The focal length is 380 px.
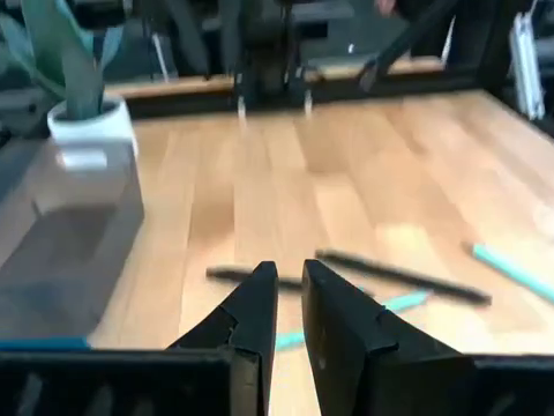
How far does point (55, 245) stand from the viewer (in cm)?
36.7

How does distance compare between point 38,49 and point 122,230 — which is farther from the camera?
point 38,49

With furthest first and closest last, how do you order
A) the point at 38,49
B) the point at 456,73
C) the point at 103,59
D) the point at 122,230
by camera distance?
the point at 456,73 > the point at 103,59 > the point at 38,49 > the point at 122,230

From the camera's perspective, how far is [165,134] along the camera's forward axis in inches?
22.10

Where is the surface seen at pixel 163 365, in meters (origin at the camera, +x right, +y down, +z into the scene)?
(-0.011, 0.015, 0.034)

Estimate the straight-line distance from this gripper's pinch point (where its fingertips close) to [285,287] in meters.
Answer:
0.22

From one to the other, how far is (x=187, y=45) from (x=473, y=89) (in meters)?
0.56

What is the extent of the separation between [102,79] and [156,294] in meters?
0.28

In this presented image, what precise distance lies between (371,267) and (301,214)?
100mm

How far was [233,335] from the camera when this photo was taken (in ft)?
0.20

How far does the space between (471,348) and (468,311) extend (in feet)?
0.11

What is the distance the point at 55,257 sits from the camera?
35.4 cm

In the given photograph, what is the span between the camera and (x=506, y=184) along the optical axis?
0.43 metres

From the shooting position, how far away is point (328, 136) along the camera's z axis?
536 millimetres

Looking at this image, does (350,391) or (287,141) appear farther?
(287,141)

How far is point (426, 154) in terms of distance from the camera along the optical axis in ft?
1.61

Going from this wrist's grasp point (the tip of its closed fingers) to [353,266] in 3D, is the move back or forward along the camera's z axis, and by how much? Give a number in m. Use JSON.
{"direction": "forward", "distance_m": 0.229}

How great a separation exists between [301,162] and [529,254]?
0.853 feet

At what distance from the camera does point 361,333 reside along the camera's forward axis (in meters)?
0.07

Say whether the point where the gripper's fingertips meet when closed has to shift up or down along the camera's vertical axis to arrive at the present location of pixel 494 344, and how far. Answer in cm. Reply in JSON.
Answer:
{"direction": "down", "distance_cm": 8.0}

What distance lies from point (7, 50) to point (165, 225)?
9.68 inches

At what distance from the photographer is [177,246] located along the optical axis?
1.209ft

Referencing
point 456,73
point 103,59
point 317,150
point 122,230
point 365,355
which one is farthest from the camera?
point 456,73

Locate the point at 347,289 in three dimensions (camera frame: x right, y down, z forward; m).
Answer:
(0.016, 0.018, 0.085)

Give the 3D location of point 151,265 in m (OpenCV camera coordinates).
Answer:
(-0.120, 0.055, 0.350)

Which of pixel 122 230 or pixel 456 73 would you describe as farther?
pixel 456 73

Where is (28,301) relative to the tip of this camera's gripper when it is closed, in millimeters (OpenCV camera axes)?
(-173, 43, 133)
